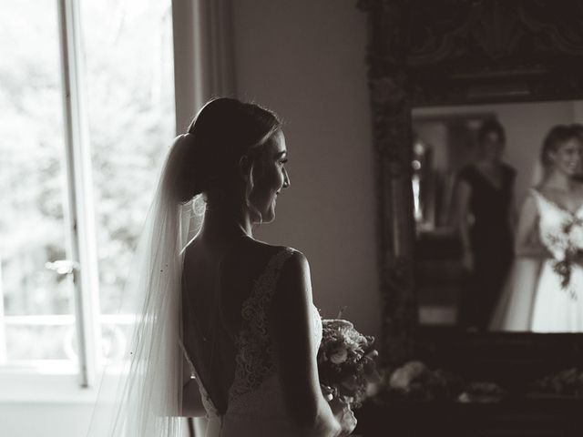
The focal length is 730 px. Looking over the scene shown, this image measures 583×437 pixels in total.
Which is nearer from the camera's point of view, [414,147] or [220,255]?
[220,255]

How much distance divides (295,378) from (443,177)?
1933 millimetres

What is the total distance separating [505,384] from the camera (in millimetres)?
3305

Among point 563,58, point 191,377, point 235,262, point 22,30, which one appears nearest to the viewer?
point 235,262

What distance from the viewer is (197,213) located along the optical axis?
2070 millimetres

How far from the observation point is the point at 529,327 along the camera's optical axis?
3.30 m

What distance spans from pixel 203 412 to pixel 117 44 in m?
2.58

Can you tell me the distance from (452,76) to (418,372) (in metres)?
1.34

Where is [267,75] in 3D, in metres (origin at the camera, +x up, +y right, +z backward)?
(0.71, -0.12, -3.63)

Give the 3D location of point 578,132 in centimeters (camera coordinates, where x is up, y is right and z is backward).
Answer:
(38, 128, -325)

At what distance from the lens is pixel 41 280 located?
414 cm

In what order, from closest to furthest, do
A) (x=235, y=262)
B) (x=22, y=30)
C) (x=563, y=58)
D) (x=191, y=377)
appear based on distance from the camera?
(x=235, y=262)
(x=191, y=377)
(x=563, y=58)
(x=22, y=30)

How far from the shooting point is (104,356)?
13.2ft

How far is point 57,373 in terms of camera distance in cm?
409

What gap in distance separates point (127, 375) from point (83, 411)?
2.14 meters

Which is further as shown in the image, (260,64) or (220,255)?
(260,64)

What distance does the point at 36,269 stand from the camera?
13.6 ft

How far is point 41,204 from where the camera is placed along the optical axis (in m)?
4.11

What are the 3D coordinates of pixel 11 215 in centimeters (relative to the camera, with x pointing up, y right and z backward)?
(2, -160, -416)

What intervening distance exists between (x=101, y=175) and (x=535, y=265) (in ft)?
7.58

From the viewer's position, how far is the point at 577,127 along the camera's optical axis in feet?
10.7

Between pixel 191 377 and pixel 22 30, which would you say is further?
pixel 22 30

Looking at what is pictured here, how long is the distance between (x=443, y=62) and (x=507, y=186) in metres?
0.63
